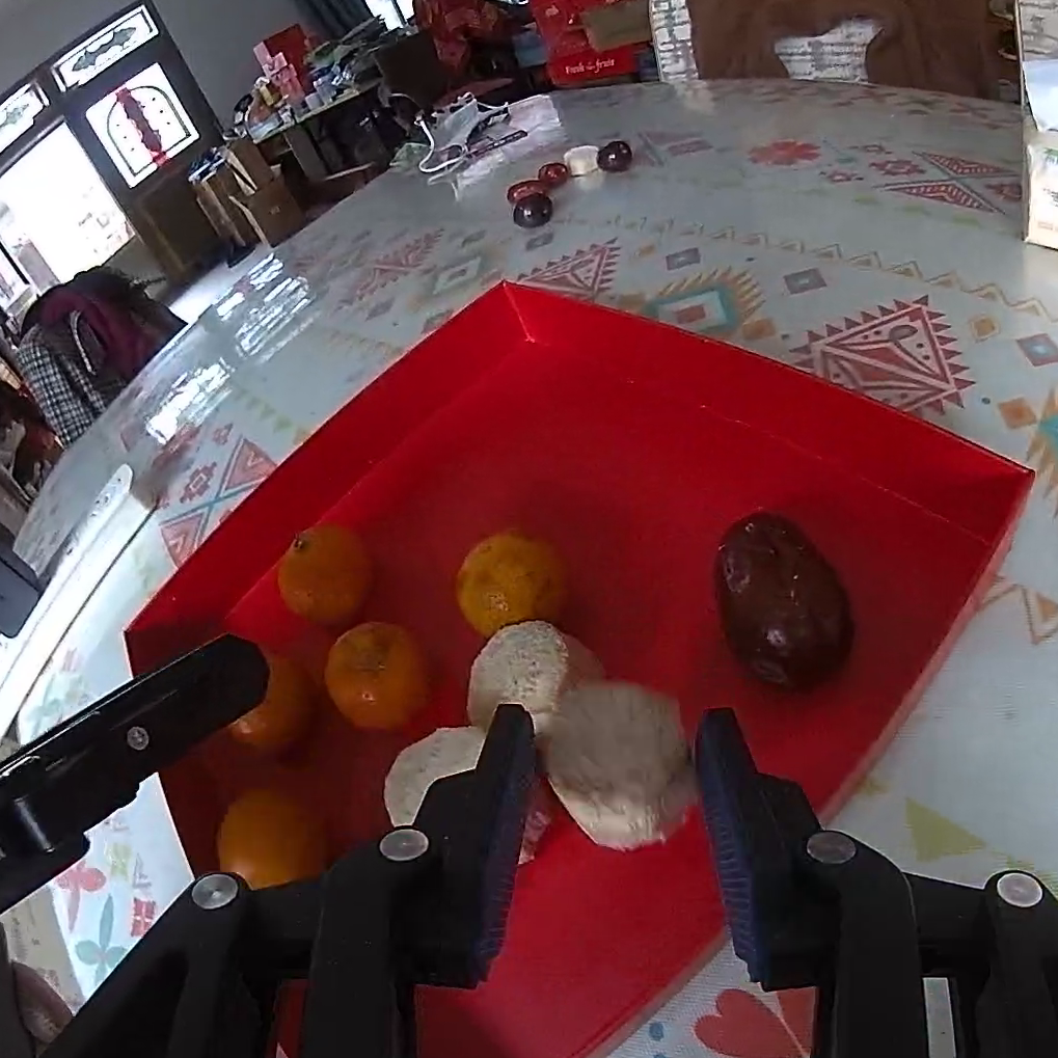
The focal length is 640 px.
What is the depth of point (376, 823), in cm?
17.0
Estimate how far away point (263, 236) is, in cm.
337.0
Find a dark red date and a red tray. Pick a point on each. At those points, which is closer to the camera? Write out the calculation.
Dark red date: at (781, 601), depth ≈ 14.8 cm
Red tray: at (578, 342), depth ≈ 26.1 cm
Compare the depths: 14.8 < 26.1
Closer: dark red date
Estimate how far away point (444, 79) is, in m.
2.634
